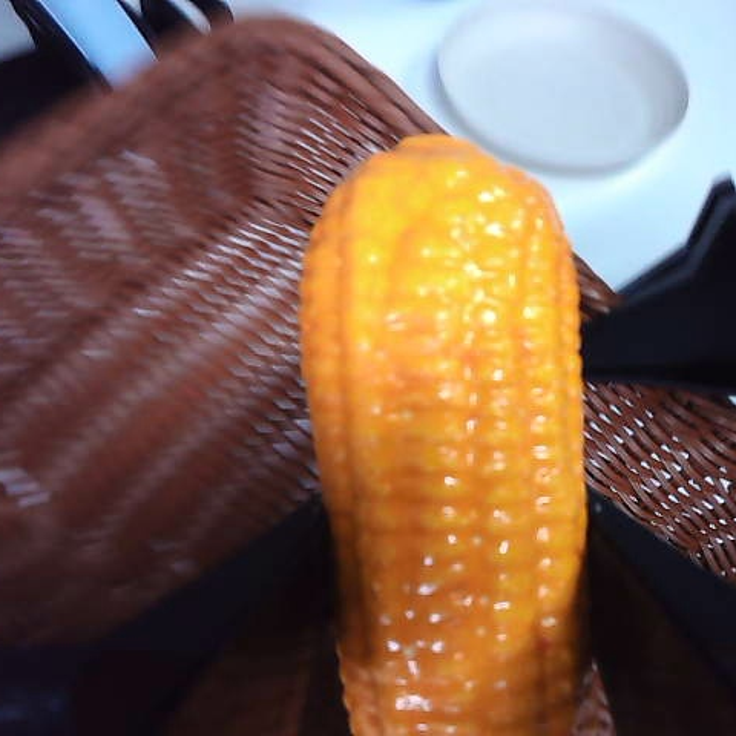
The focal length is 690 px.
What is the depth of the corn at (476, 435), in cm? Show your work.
Real size ~ 4.3 cm
Edges: (315, 443), (583, 431)
Apparent size = sqrt((583 - 315)**2 + (443 - 431)**2) = 268 px
Distance from the camera = focal length * real size / apparent size = 690 * 4.3 / 268 = 11.1 cm
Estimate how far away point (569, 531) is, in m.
0.108
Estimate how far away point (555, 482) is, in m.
0.107
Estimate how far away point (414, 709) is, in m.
0.104
